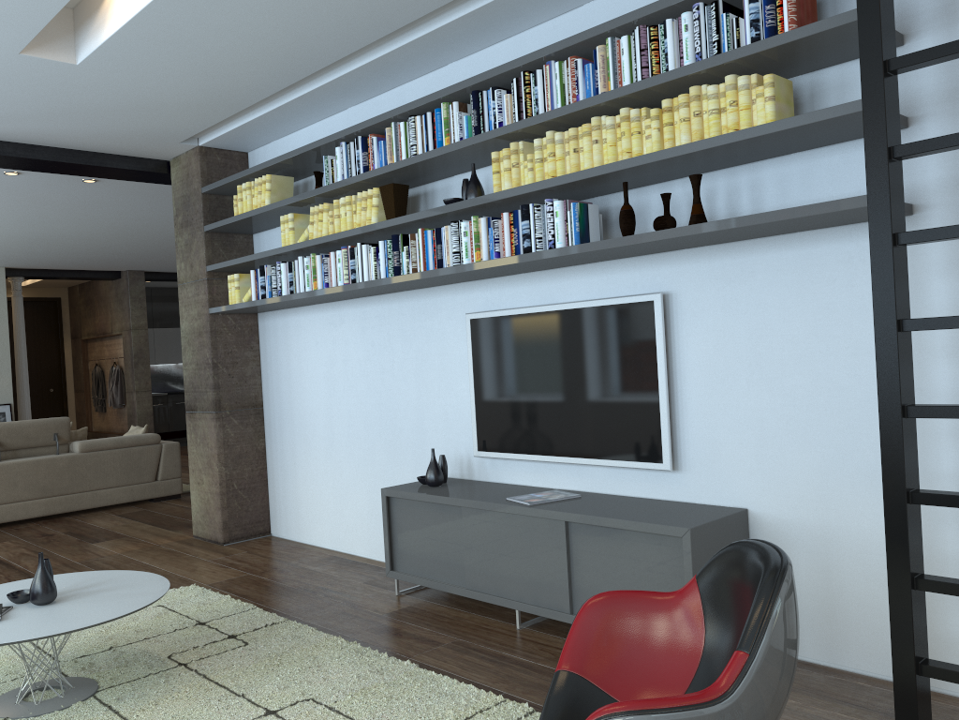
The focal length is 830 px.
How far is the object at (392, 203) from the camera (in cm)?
476.2
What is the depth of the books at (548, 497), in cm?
408.2
